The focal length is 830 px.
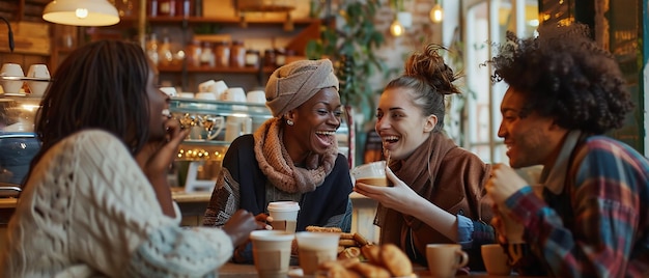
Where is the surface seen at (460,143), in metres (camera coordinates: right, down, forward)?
(1.29, 0.04, 7.85)

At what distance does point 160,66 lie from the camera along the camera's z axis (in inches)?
332

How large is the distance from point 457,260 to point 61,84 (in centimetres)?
110

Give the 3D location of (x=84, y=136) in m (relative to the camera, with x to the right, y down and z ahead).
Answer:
(-0.54, -0.01, 1.87)

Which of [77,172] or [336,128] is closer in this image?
[77,172]

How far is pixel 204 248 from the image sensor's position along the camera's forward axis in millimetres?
1877

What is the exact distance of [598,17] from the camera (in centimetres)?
375

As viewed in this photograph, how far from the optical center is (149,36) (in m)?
8.40

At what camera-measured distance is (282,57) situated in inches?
332

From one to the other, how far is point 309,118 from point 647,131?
1428 millimetres

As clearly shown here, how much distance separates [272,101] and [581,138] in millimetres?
1504

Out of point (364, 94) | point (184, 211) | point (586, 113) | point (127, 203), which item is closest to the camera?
point (127, 203)

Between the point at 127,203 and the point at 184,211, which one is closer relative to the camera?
the point at 127,203

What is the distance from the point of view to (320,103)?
11.1 feet

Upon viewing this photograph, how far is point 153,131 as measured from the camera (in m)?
2.11

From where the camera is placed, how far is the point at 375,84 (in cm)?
831

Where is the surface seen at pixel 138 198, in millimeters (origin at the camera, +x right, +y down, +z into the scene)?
(-412, 132, 1837)

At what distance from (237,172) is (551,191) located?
1.44m

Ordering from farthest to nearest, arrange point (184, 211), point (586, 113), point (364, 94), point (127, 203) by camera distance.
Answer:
point (364, 94) > point (184, 211) > point (586, 113) > point (127, 203)

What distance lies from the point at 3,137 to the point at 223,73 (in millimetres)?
5005

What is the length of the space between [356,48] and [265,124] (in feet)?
16.1

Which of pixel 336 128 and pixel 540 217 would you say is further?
pixel 336 128

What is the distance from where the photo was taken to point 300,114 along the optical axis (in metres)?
3.38
